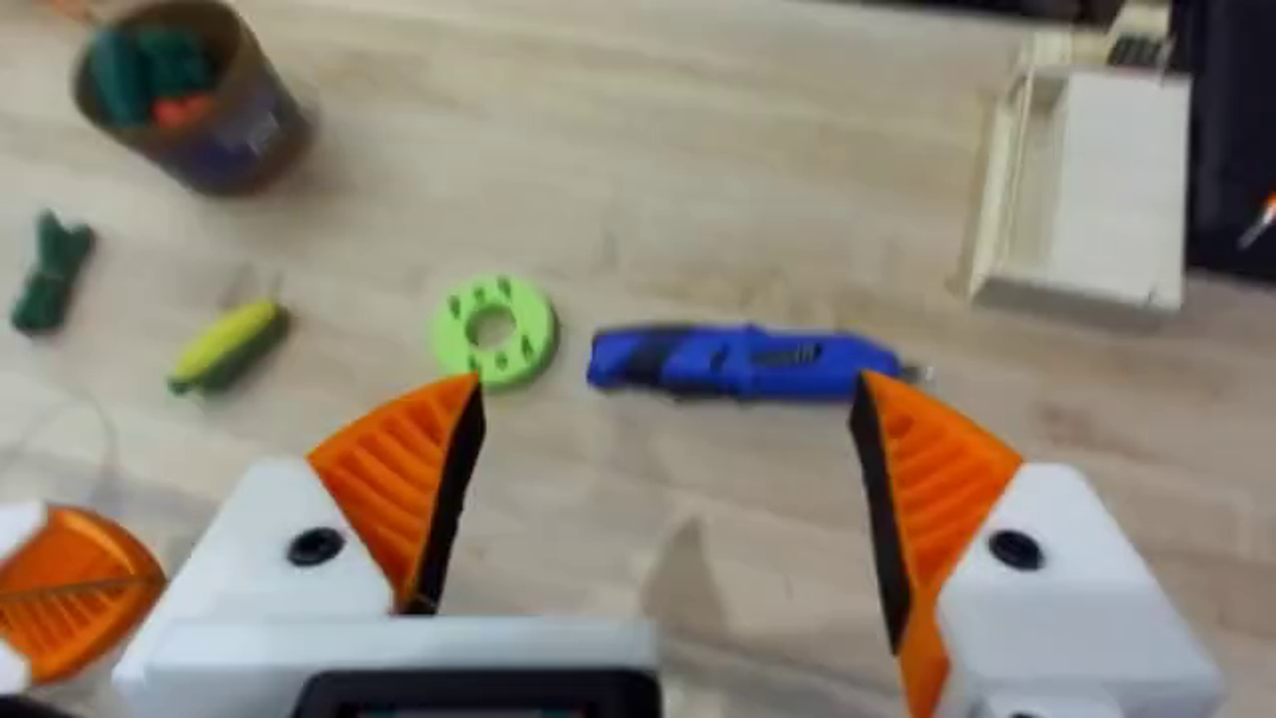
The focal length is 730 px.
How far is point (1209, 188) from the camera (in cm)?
47.4
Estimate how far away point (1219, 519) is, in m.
0.445
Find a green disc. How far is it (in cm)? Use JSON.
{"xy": [507, 361], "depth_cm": 52.1}
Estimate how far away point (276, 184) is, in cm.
61.8
